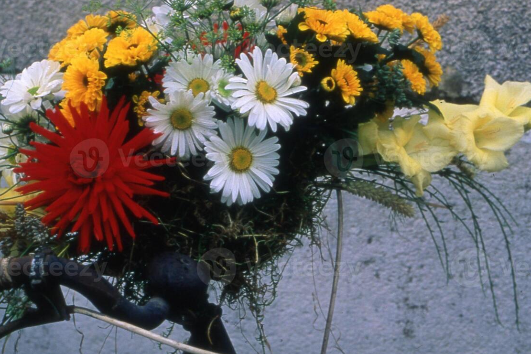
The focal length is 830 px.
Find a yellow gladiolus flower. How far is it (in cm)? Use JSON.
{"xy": [476, 133], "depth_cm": 97.1}
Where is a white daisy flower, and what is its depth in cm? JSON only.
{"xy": [241, 162], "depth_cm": 90.7}
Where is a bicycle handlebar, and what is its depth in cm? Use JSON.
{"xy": [40, 274], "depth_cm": 78.2}
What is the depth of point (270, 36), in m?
0.962
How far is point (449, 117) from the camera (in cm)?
98.7
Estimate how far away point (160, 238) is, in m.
0.949
